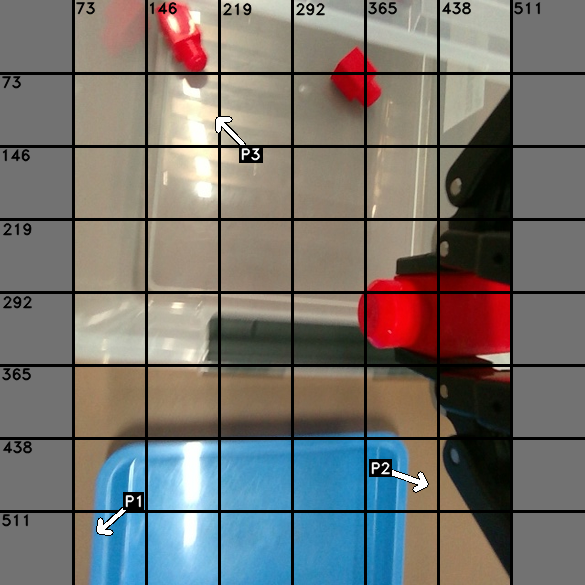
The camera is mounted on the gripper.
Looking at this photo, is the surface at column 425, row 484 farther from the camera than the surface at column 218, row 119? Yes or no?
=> Yes.
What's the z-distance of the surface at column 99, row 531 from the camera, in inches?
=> 13.0 inches.
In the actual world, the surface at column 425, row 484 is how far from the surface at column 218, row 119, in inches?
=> 19.9 inches.
